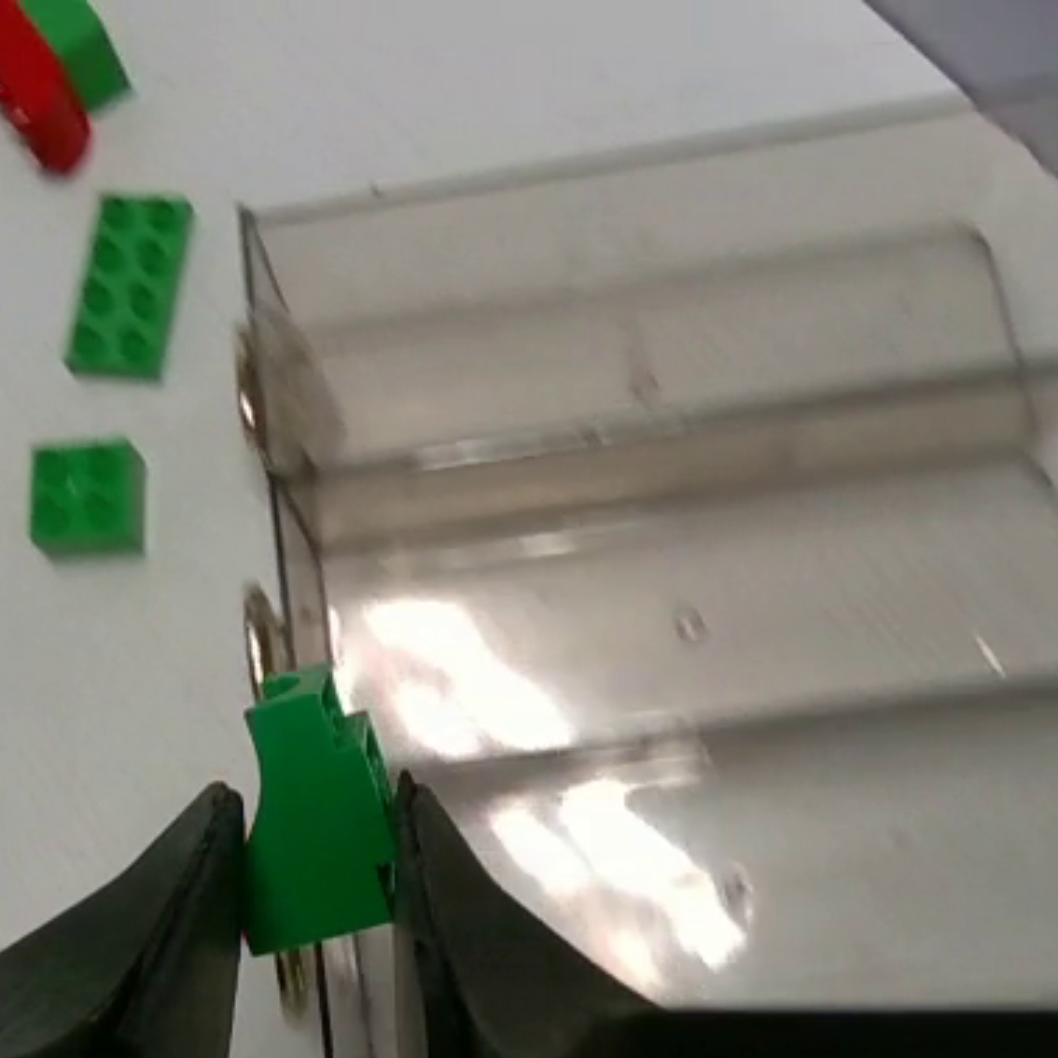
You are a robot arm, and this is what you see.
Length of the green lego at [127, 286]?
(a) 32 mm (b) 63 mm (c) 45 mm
(b) 63 mm

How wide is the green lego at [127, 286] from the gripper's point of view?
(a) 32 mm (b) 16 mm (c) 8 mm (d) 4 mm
(a) 32 mm

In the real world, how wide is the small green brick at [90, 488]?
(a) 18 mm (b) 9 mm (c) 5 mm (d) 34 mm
(d) 34 mm

